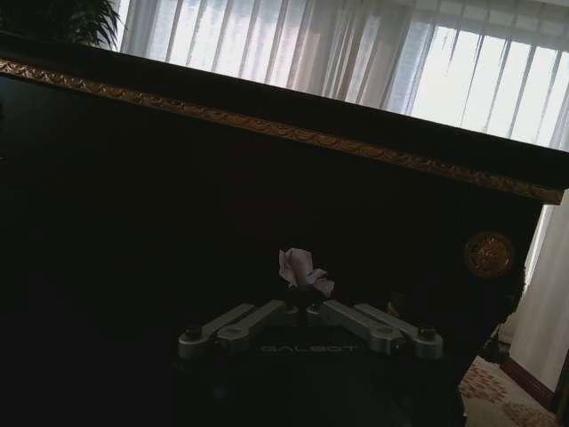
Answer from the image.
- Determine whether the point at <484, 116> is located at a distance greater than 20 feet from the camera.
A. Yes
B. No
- B
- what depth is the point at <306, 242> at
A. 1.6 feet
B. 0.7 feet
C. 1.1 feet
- C
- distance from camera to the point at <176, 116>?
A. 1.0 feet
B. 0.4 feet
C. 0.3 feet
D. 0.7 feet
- A
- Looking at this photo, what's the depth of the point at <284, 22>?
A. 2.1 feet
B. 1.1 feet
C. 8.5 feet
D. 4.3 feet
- C
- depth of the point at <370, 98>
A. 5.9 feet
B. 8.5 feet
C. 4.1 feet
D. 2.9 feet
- B
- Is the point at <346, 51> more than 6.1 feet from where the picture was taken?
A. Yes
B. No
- A
